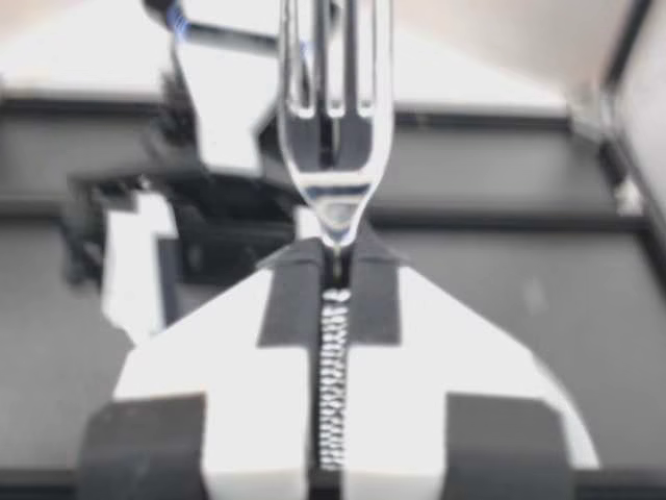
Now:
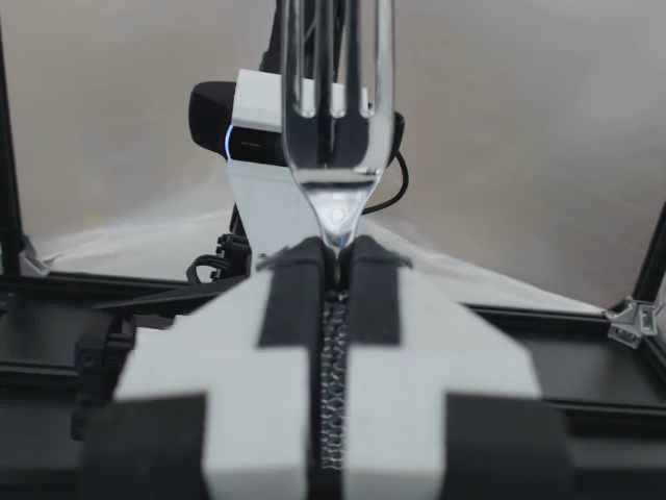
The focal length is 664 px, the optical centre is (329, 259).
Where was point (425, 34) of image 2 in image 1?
out of view
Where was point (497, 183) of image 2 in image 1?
out of view
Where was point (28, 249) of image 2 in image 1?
out of view
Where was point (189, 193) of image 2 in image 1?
out of view
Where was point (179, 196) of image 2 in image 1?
out of view
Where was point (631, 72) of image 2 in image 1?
out of view
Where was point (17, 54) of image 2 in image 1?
out of view
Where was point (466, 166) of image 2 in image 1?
out of view
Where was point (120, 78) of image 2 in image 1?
out of view
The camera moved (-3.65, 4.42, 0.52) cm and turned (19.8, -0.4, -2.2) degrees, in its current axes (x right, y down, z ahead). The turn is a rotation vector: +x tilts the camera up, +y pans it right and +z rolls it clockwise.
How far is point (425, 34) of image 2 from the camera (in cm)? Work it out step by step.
In image 1: out of view, so can't triangulate
Estimated depth: about 81.0 cm
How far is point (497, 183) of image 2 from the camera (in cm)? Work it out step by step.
In image 1: out of view, so can't triangulate
Estimated depth: about 86.6 cm
